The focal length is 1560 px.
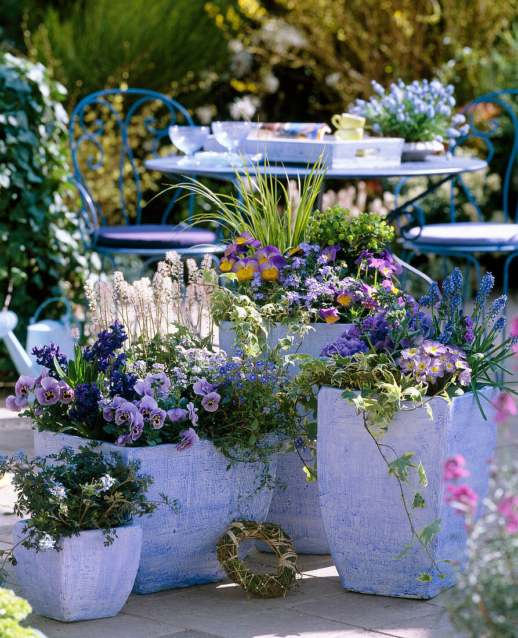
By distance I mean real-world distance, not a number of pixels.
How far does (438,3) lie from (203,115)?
217cm

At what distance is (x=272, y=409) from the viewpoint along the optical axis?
4.03m

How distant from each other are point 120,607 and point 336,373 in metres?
0.77

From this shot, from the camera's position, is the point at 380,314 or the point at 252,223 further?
the point at 252,223

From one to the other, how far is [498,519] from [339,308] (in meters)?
2.31

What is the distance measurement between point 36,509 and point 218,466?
63cm

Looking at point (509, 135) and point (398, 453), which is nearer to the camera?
point (398, 453)

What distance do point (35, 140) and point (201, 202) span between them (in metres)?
4.40

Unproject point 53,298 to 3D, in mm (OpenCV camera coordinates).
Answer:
(-981, -95, 7432)

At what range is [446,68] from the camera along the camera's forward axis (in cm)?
1211

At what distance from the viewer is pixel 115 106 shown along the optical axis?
11565 mm

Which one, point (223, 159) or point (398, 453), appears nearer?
point (398, 453)

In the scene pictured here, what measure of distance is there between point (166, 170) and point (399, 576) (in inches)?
96.4

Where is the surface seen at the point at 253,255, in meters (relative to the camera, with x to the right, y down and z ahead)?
(-0.02, -0.20, 4.82)

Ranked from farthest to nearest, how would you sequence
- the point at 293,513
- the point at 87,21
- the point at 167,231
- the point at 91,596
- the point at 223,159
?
1. the point at 87,21
2. the point at 167,231
3. the point at 223,159
4. the point at 293,513
5. the point at 91,596

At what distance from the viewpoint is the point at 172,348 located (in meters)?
4.36

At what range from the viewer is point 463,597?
216cm

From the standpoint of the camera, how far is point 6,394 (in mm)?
7590

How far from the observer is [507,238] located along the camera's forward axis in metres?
7.26

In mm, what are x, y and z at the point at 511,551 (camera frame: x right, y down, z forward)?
(350, 322, 2162)

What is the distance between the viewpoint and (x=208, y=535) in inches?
158

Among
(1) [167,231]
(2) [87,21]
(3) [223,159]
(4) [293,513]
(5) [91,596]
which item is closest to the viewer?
(5) [91,596]

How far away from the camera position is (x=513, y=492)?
86.0 inches
